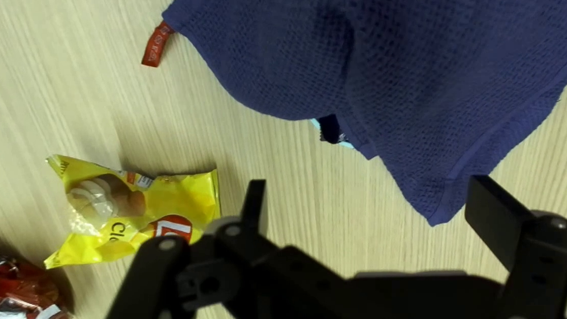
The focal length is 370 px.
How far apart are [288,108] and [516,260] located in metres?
0.165

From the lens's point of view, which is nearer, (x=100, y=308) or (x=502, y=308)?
(x=502, y=308)

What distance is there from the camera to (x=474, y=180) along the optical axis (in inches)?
5.94

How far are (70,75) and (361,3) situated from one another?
0.901ft

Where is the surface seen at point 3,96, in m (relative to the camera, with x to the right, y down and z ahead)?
(-0.254, -0.058, 0.347)

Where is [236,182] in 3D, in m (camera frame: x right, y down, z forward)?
(-0.044, 0.022, 0.354)

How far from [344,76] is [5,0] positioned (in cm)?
28.7

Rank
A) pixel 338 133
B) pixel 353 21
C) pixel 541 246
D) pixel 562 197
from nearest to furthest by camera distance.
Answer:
pixel 541 246, pixel 353 21, pixel 338 133, pixel 562 197

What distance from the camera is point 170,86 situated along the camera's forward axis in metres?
0.318

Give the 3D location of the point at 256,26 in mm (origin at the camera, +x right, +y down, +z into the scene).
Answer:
(-17, -85, 239)

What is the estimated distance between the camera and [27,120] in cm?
35.6

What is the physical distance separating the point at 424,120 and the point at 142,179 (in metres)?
0.254

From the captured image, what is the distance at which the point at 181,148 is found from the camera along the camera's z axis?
34.5 cm

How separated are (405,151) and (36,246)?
42.6 centimetres

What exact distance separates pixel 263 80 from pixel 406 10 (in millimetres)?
98

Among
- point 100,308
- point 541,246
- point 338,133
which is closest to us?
point 541,246

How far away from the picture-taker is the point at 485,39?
18.2cm

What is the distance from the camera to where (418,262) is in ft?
1.210

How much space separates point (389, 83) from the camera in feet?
0.606

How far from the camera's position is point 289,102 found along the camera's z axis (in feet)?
0.760

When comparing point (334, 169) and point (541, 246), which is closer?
point (541, 246)

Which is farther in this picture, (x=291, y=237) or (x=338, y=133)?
(x=291, y=237)

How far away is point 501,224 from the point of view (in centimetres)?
13.1
